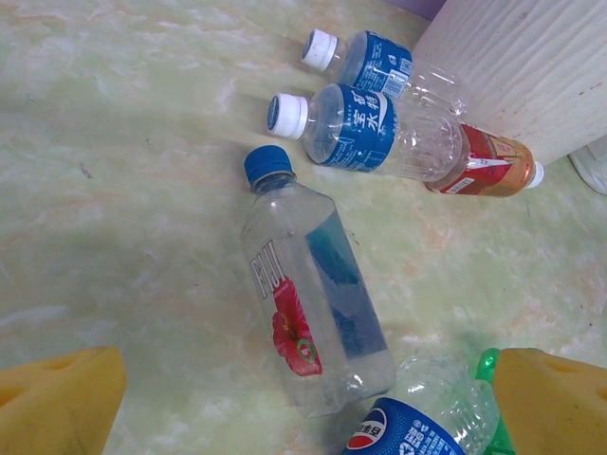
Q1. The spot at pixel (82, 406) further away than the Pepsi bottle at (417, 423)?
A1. nope

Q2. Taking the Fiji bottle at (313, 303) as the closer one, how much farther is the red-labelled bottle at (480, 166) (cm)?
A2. 12.9 centimetres

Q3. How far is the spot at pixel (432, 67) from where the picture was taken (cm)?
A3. 33.8 centimetres

